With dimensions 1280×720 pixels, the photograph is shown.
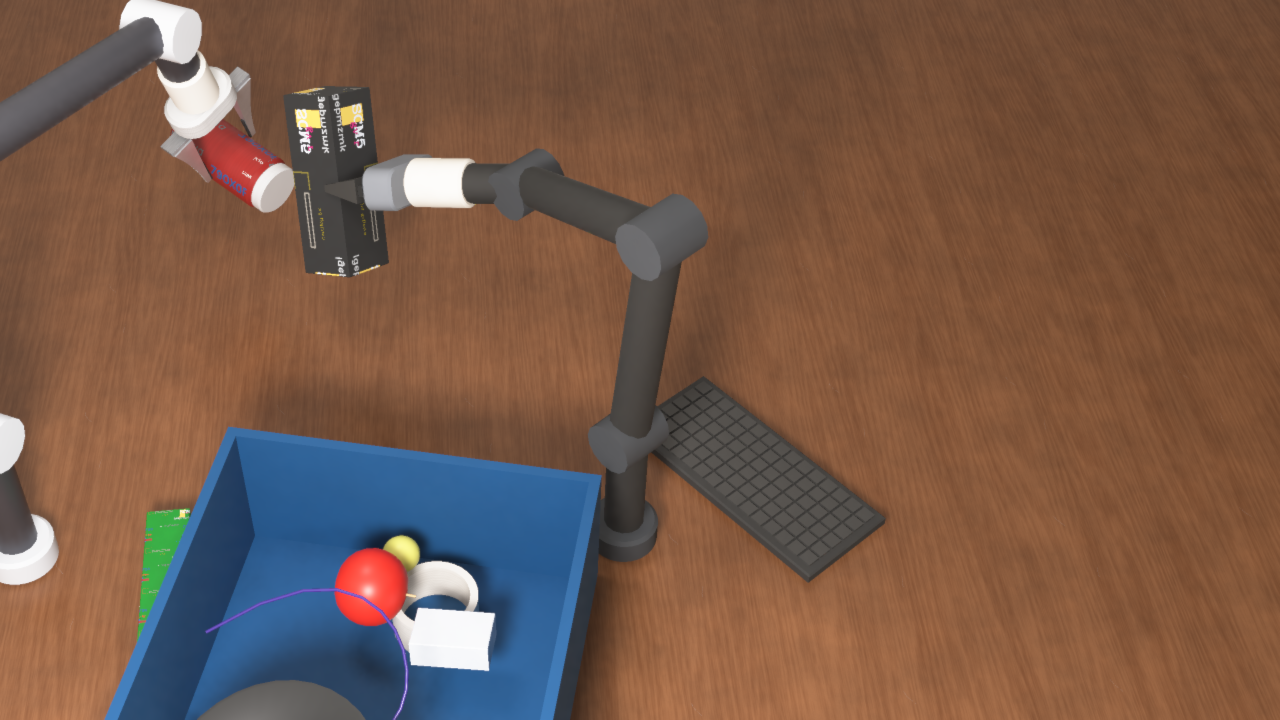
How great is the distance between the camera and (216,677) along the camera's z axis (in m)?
1.724

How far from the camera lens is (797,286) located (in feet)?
7.199

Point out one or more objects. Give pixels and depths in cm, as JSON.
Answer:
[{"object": "block", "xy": [453, 639], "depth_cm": 166.6}, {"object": "keyboard", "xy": [762, 480], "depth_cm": 192.9}]

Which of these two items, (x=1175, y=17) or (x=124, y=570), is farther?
(x=1175, y=17)

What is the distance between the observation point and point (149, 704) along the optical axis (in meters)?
1.574

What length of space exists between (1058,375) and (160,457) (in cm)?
111.1

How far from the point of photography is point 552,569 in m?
1.828

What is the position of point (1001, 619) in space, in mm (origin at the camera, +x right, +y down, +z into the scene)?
(400, 287, 1824)

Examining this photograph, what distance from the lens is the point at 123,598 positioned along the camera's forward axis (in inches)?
70.58

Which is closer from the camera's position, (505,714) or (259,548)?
(505,714)

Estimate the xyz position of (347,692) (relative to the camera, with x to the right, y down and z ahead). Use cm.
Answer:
(-30.5, 34.6, 171.8)

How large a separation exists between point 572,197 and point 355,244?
36.3 centimetres

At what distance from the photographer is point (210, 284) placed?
2.148 meters

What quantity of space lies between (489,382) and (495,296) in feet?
0.512

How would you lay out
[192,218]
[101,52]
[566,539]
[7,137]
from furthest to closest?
1. [192,218]
2. [566,539]
3. [101,52]
4. [7,137]

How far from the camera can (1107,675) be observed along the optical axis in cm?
177.7

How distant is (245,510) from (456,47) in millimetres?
993

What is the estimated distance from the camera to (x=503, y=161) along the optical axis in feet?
7.723
